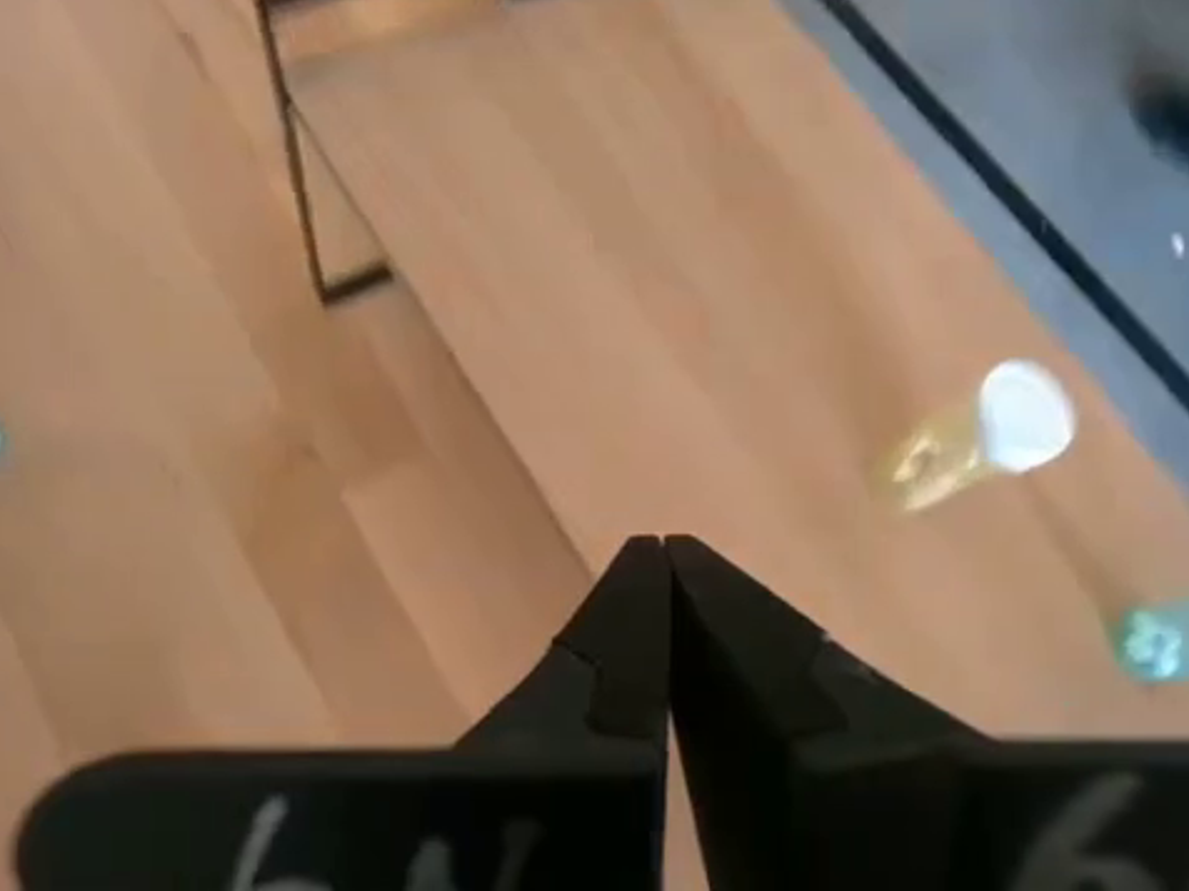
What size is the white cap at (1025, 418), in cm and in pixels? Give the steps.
True size ≈ 2.9 cm
Edge pixels: (1006, 362), (1041, 466)
Size in the image = √((1041 - 1006)² + (466 - 362)²) = 110 px
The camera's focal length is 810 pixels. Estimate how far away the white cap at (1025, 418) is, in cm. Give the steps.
Distance from the camera = focal length × true size / size in the image = 810 × 2.9 / 110 = 21.4 cm
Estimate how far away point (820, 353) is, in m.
0.28
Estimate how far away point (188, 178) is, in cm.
42.3
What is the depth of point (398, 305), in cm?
41.9
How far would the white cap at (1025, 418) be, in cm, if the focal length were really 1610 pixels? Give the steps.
Distance from the camera = focal length × true size / size in the image = 1610 × 2.9 / 110 = 42.4 cm
